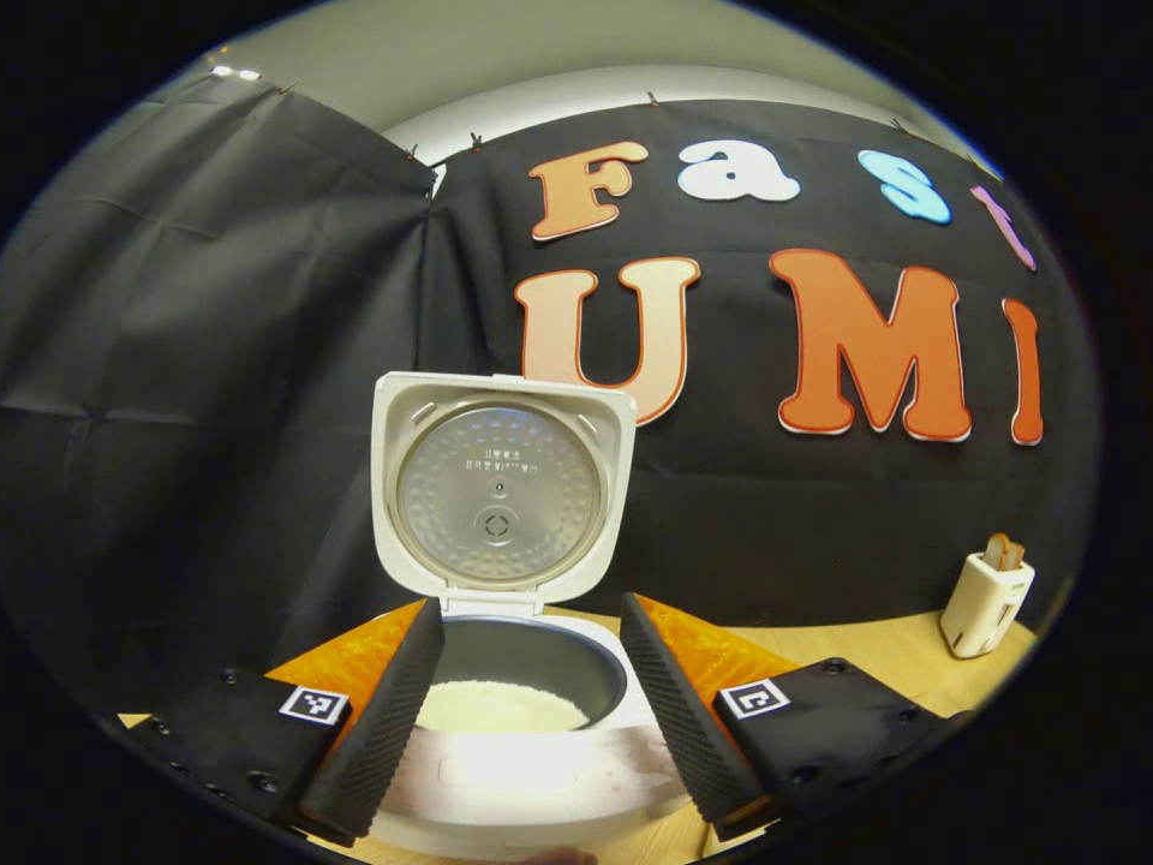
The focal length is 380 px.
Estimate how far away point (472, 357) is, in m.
0.81
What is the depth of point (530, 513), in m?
0.36
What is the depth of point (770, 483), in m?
0.47
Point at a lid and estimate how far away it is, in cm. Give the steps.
Pixel: (501, 448)
Endpoints: (371, 490), (623, 500)
Size in pixels = √((623 − 371)² + (500 − 490)²) = 252 px
True size ≈ 23.9 cm
Distance = focal length × true size / size in pixels = 380 × 23.9 / 252 = 36.0 cm
